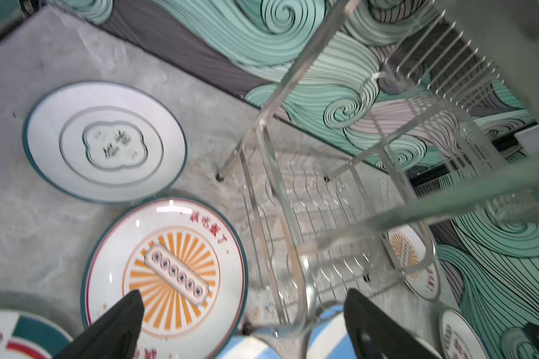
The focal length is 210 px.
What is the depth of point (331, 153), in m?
0.63
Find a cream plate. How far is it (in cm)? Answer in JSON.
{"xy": [170, 252], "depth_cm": 28.9}
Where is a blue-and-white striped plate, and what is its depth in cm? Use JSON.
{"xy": [244, 346], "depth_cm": 28.6}
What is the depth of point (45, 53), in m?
0.33
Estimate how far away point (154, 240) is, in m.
0.29
